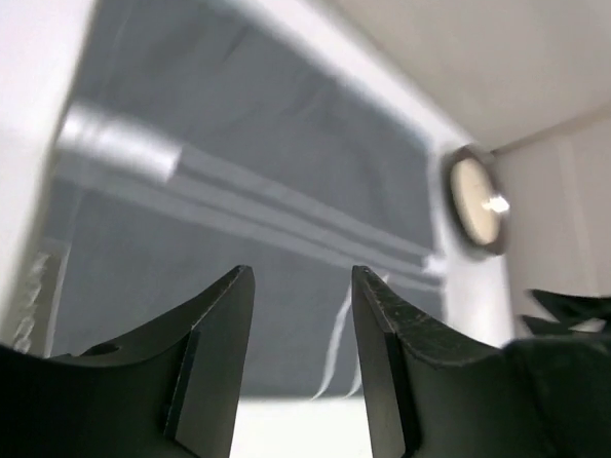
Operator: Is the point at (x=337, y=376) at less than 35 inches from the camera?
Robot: yes
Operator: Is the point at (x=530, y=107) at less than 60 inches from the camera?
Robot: yes
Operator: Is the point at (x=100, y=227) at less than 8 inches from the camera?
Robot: no
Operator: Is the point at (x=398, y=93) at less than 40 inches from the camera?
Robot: yes
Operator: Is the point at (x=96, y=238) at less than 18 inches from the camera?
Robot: yes
